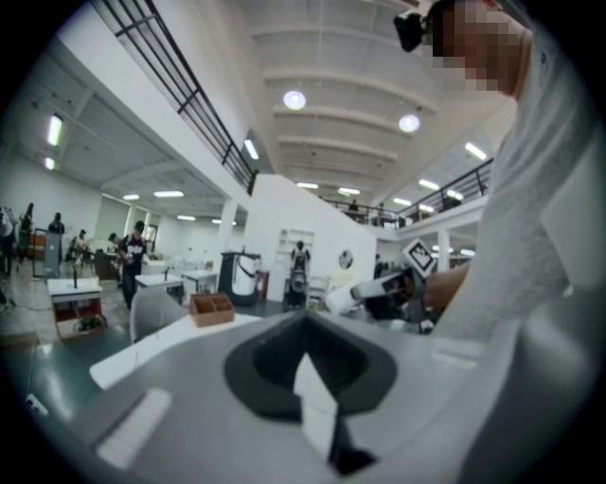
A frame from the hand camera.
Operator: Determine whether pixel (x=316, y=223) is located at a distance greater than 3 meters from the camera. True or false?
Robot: True.
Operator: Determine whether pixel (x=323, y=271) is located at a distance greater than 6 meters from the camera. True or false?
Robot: False.
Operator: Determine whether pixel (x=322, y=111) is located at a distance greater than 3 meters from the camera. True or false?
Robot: True.
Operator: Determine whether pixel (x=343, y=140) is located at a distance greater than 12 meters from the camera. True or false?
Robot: False.
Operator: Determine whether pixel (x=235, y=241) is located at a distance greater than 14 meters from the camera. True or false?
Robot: False.
